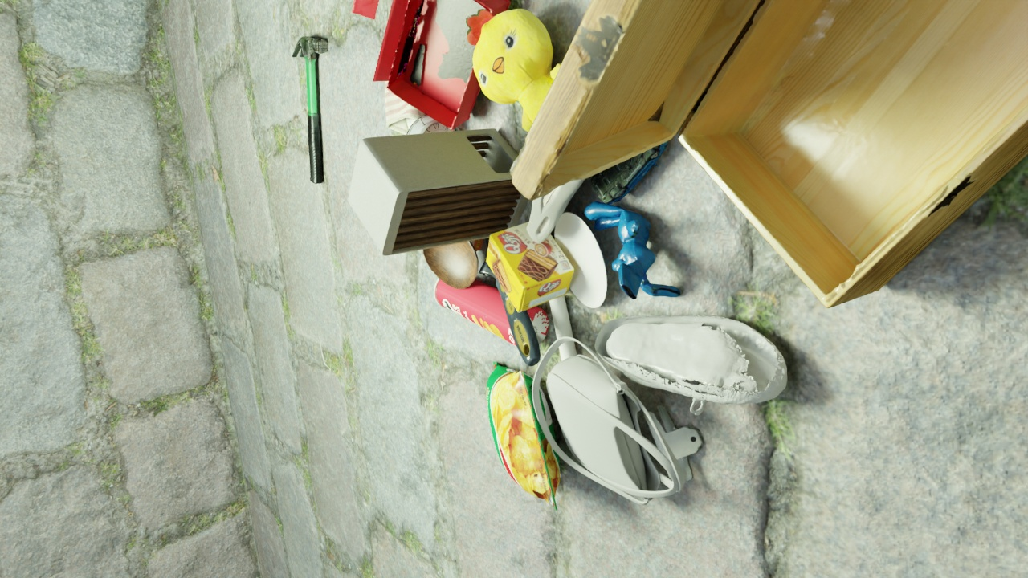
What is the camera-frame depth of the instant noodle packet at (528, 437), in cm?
112.5
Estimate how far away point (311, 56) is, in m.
1.615
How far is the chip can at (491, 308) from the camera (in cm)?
117.2
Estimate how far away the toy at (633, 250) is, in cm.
89.5
